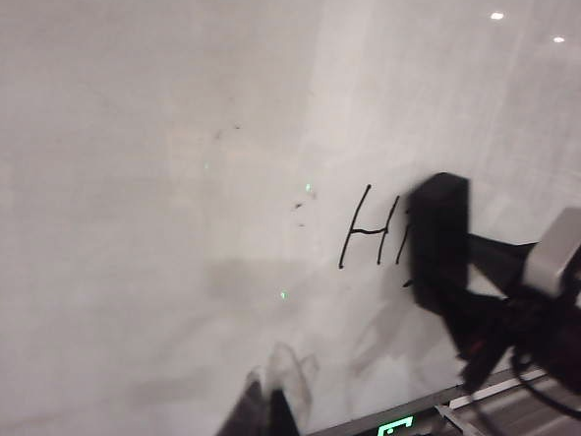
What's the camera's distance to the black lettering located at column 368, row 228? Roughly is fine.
36 centimetres

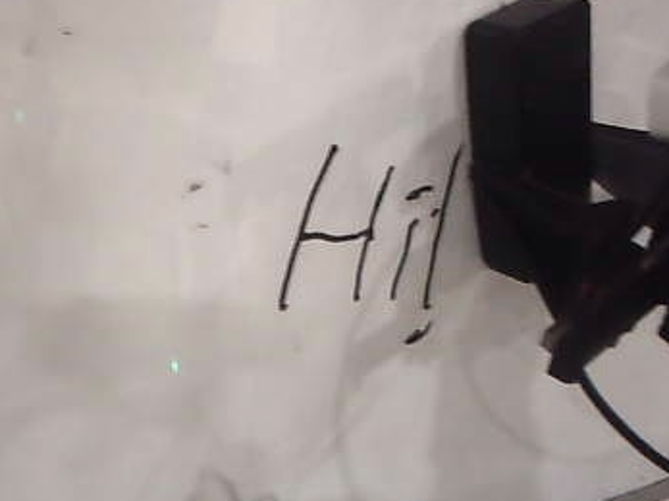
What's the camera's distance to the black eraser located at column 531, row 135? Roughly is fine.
37 centimetres

